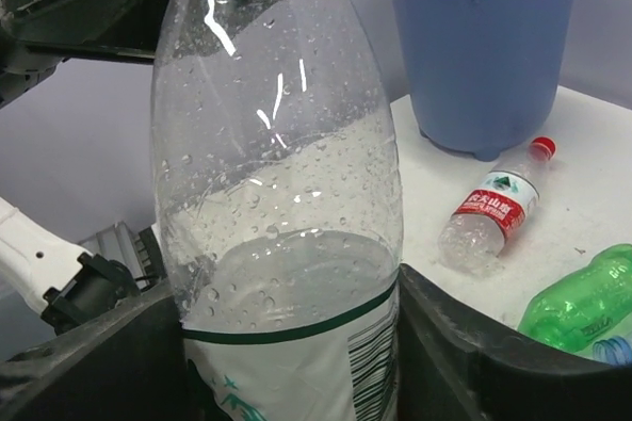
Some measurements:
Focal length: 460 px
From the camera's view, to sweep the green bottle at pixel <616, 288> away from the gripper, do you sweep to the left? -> no
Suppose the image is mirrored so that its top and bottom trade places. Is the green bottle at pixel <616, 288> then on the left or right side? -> right
